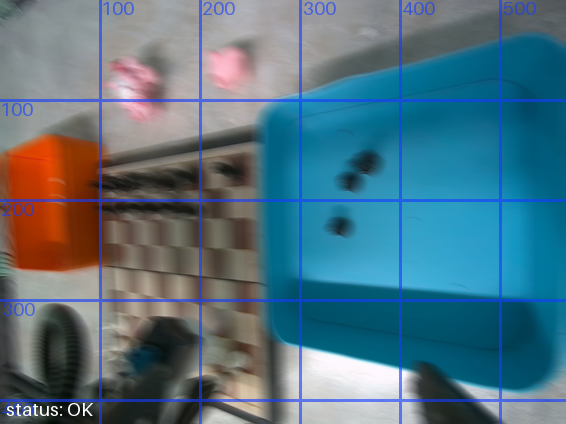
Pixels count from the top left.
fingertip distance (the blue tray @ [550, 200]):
16.9 cm
